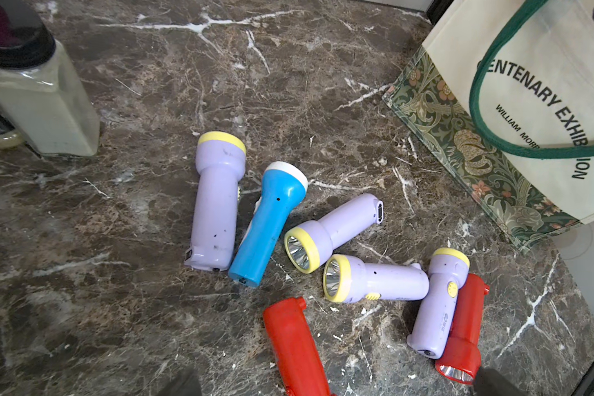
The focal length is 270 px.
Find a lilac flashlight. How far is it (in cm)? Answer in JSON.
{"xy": [313, 239], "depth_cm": 26.3}
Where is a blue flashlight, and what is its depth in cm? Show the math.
Location: (284, 181)
Edge pixels: (248, 285), (291, 165)
Size in the image = √((291 − 248)² + (285 − 165)²) = 127 px
True size ≈ 11.7 cm
Depth = focal length × true size ÷ size in the image = 270 × 11.7 ÷ 127 = 24.9 cm
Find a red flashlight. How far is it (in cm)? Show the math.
Location: (458, 365)
Edge pixels: (452, 380), (484, 283)
Size in the image = √((484 − 452)² + (380 − 283)²) = 102 px
True size ≈ 11.6 cm
Depth = focal length × true size ÷ size in the image = 270 × 11.6 ÷ 102 = 30.7 cm
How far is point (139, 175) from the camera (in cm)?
26.3
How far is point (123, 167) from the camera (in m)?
0.259
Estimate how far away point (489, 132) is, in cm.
33.8
